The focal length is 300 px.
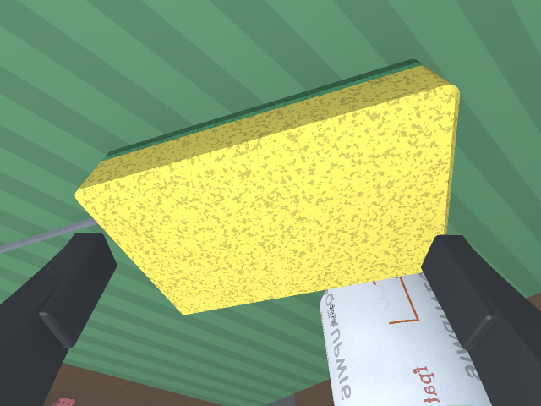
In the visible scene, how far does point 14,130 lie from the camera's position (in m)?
0.103

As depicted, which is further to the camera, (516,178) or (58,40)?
(516,178)

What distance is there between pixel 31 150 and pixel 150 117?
1.88 inches

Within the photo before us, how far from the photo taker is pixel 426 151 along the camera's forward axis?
7.9cm

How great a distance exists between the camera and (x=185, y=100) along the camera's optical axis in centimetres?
9.6

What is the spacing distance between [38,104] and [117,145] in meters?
0.025

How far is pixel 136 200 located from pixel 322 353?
18.1 centimetres

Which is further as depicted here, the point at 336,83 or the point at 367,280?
the point at 367,280

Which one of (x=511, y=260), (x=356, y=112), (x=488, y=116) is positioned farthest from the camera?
(x=511, y=260)

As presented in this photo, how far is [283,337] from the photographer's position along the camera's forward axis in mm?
196

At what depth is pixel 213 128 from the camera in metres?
0.093

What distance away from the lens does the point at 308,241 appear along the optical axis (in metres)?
0.100

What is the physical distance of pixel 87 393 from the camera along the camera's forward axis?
198.5cm

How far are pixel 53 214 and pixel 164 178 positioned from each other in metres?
0.077

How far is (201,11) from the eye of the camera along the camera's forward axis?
0.265 ft

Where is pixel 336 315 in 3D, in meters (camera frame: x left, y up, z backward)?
(-0.031, -0.053, -0.139)

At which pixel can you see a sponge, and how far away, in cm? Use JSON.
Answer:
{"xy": [287, 191], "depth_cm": 8.7}

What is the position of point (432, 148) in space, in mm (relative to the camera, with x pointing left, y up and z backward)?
(-43, 14, -78)
